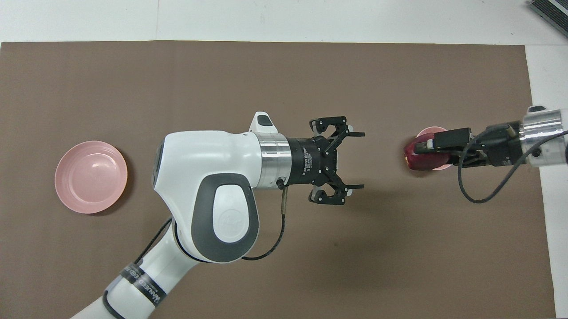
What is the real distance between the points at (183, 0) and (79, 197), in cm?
66.3
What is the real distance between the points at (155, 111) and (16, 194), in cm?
44.8
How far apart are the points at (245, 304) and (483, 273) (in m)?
0.664
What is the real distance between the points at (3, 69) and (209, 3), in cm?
65.6
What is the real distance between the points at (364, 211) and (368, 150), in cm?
17.6
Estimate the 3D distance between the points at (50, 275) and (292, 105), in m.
0.814
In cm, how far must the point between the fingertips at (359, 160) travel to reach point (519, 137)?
25.4
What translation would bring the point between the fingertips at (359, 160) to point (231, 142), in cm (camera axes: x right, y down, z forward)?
-20.8, -2.4, -15.4
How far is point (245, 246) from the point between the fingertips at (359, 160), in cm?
28.0
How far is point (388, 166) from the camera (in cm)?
88.5
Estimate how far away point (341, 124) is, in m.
0.521
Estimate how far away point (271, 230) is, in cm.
85.6
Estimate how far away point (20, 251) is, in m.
0.825
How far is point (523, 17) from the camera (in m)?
0.957
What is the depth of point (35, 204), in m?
0.854
